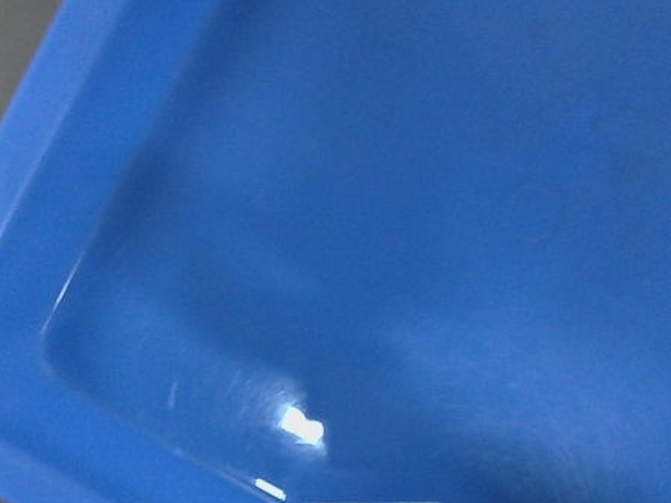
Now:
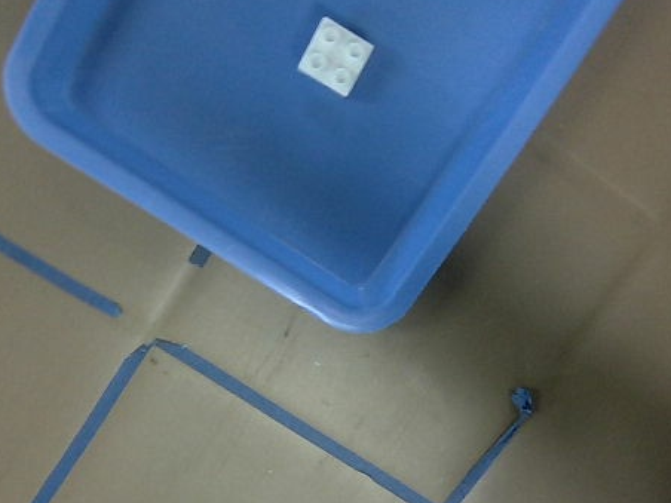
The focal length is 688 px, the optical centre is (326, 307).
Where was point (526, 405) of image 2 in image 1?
out of view
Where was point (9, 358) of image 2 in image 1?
out of view
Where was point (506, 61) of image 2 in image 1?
out of view
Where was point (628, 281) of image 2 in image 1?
out of view
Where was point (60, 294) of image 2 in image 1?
out of view
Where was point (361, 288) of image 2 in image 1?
out of view
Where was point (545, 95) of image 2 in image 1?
out of view
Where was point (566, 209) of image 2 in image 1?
out of view
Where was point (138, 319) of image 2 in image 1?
out of view
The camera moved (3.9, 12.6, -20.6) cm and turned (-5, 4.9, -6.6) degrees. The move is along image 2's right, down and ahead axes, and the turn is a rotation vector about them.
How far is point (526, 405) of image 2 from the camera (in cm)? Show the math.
Same point in image 1: out of view, so can't triangulate
Estimated depth ~ 46.9 cm
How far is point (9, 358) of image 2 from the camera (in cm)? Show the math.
Same point in image 1: out of view, so can't triangulate
Estimated depth ~ 45.6 cm
